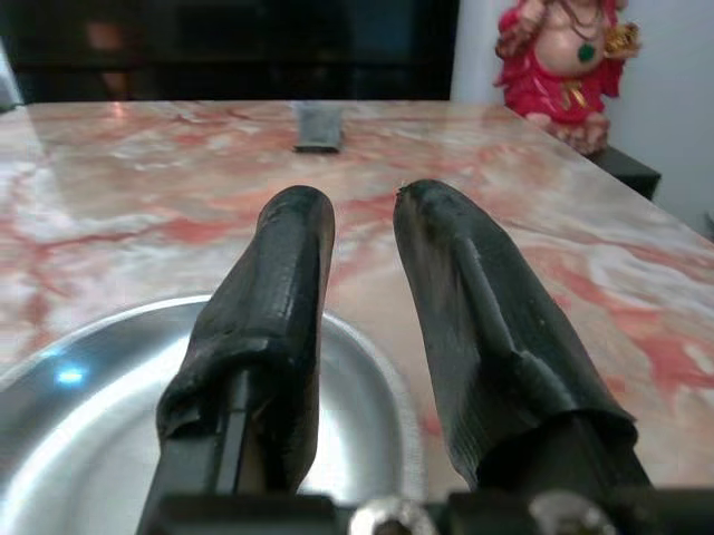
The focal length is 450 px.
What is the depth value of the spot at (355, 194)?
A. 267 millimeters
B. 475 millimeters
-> B
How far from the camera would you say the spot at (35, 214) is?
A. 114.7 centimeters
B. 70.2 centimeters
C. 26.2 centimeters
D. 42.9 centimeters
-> D
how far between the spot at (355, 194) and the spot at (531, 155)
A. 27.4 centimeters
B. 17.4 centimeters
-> A
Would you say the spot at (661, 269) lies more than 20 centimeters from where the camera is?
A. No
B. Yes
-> B
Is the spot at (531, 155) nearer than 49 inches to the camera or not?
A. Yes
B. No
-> A
